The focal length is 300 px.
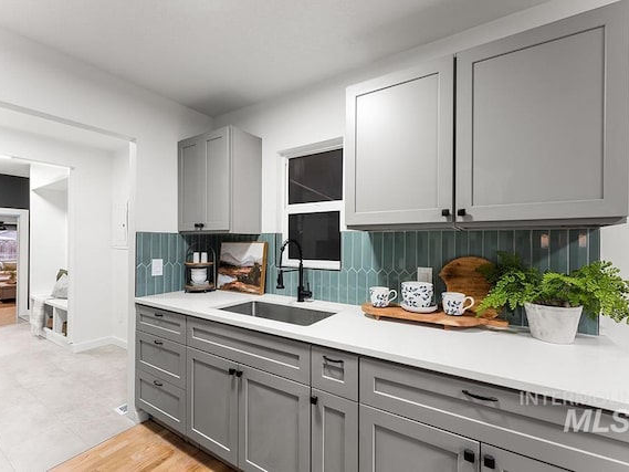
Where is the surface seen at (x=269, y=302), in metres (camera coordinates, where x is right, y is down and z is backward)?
(-0.33, 0.48, -2.22)

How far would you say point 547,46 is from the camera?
3.83 feet

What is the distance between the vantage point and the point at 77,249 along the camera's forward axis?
12.4 feet

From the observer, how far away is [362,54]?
191 centimetres

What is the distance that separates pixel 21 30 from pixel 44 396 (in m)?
2.78

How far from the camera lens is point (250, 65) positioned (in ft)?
6.81

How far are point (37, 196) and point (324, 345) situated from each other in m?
5.51

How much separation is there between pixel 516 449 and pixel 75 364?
4.11 meters

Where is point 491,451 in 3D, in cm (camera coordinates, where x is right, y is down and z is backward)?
(58, 71, -96)

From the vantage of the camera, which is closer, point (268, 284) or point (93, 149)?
point (268, 284)

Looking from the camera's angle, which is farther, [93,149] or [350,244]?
[93,149]

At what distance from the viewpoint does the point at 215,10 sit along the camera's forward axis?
5.17 feet

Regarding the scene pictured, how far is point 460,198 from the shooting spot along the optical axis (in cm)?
135

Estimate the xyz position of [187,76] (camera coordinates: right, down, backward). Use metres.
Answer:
(-0.92, -1.16, -2.24)

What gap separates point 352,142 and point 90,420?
9.03ft

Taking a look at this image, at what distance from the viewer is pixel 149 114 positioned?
8.07 ft

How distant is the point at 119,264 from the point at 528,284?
438 cm

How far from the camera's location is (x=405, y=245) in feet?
6.03

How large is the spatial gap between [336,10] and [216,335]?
1888 millimetres

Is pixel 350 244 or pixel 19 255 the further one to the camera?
pixel 19 255

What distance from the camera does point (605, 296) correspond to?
1048 millimetres

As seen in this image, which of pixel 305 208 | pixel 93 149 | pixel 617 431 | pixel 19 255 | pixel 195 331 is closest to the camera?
pixel 617 431

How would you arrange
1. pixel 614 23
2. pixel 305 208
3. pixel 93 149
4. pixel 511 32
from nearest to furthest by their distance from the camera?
1. pixel 614 23
2. pixel 511 32
3. pixel 305 208
4. pixel 93 149
